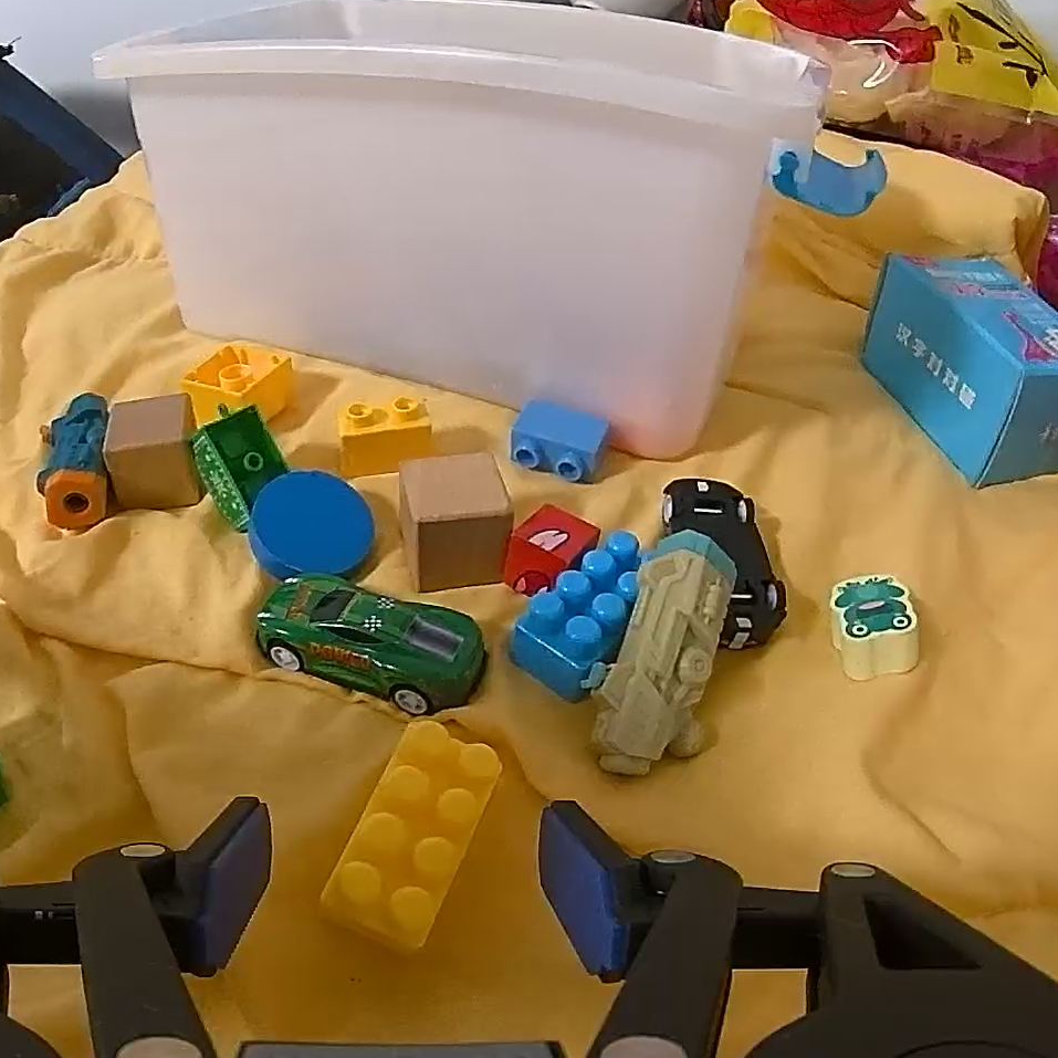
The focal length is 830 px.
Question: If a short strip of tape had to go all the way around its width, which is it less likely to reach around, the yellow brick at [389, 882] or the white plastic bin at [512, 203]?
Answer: the white plastic bin

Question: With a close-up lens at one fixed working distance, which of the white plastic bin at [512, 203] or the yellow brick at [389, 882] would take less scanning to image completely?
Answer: the yellow brick

